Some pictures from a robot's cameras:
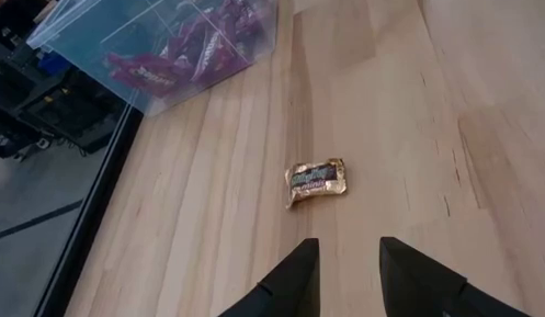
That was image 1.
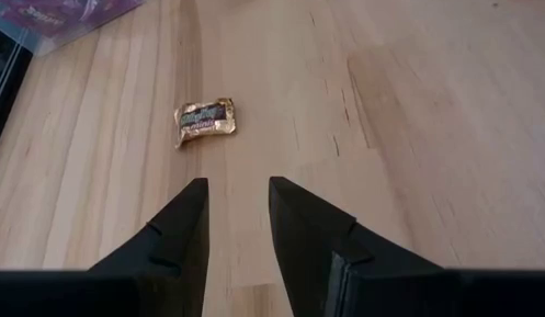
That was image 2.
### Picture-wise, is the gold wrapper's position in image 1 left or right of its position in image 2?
right

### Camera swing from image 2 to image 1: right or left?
left

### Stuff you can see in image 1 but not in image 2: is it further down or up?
up

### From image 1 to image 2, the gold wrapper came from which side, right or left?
right

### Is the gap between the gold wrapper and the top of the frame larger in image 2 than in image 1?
no

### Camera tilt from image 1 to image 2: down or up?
down

